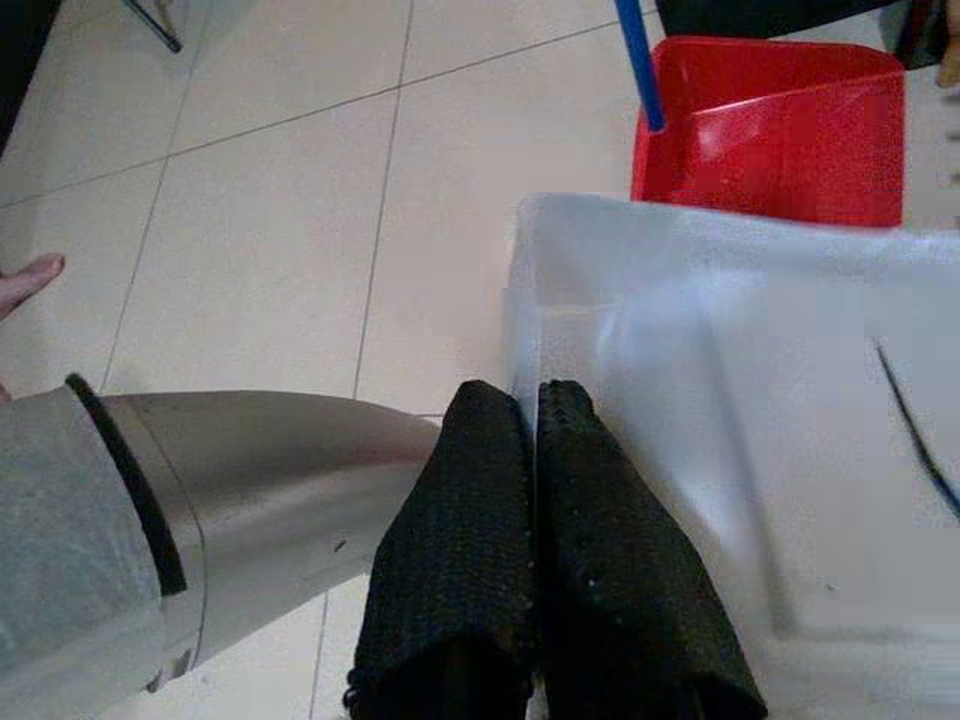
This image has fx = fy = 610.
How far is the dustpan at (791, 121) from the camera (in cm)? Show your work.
True size ≈ 27.9 cm
Opposite edges: (641, 100), (904, 137)
Size in the image = √((904 - 641)² + (137 - 100)²) = 266 px
Depth = focal length · true size / size in the image = 610 · 27.9 / 266 = 64.0 cm
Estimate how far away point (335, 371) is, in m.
0.860
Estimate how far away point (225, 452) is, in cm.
20.7
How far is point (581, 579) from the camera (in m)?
0.060
